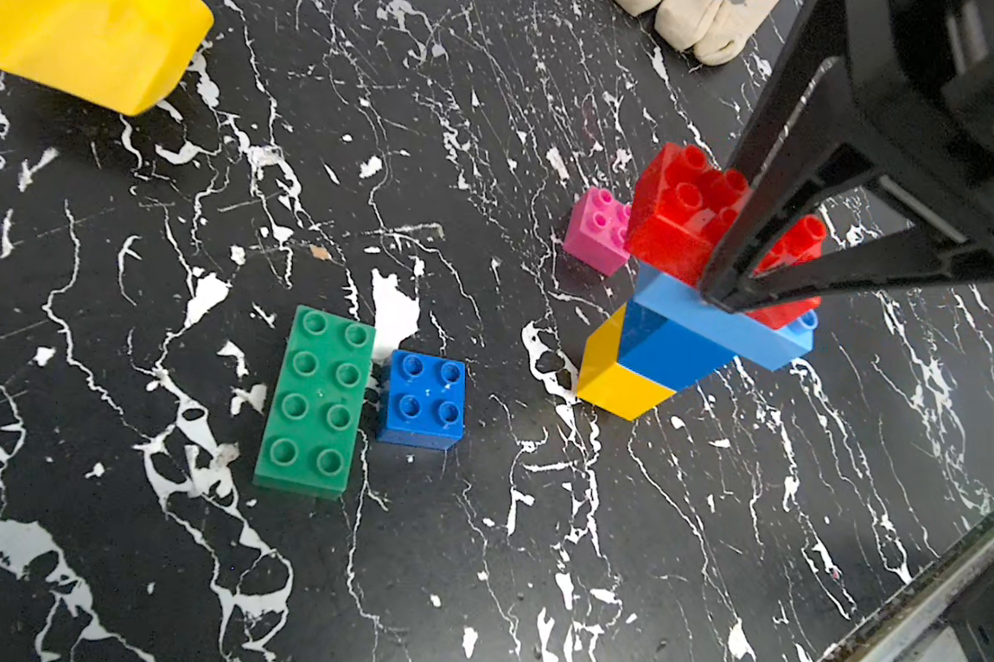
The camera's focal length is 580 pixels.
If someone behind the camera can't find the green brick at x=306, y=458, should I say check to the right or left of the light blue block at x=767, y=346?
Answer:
Left.
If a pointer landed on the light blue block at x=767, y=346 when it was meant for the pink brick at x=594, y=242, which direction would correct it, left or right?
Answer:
Left.
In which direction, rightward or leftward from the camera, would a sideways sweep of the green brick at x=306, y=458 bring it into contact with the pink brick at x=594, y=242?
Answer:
Rightward.
